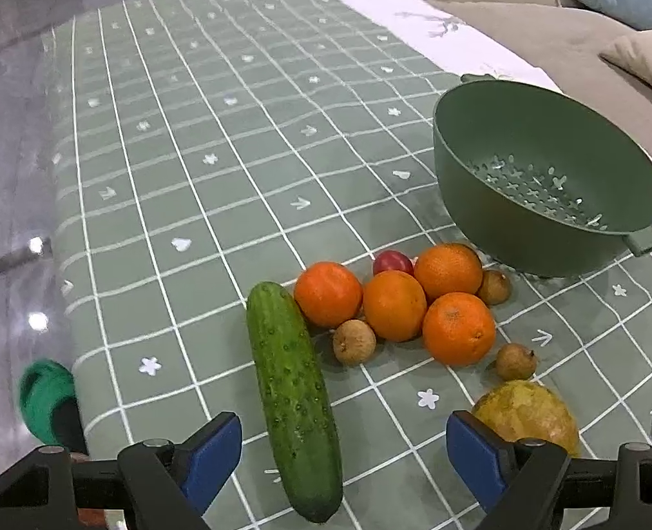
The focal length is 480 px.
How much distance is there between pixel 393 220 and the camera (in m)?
0.38

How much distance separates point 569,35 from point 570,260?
62.9 centimetres

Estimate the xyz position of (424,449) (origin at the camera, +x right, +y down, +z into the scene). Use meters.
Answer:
(0.057, 0.106, 0.260)

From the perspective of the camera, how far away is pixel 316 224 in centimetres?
37.5

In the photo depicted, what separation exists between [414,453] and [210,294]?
173mm

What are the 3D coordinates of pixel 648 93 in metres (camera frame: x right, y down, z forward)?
(0.485, -0.276, 0.582)

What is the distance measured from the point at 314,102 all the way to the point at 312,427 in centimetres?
36.5

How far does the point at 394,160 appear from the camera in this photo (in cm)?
43.1

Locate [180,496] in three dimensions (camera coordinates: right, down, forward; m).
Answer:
(-0.026, 0.040, 0.075)

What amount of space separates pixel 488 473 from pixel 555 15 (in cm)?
95.0

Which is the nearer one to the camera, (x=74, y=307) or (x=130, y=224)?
(x=74, y=307)

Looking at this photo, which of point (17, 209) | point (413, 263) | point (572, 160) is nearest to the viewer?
point (413, 263)

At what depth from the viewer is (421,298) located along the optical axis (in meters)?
0.29

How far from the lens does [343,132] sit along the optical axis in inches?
18.07

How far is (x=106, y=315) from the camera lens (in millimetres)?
313

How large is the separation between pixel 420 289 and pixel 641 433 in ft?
0.61

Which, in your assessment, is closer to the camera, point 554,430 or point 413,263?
point 554,430

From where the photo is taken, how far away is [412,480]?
9.77 inches

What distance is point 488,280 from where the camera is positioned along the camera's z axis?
1.032 feet

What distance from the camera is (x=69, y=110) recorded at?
0.51m

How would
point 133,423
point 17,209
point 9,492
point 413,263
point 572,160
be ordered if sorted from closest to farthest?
1. point 9,492
2. point 133,423
3. point 413,263
4. point 572,160
5. point 17,209

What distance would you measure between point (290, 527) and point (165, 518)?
0.19 metres

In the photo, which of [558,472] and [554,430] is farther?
[554,430]
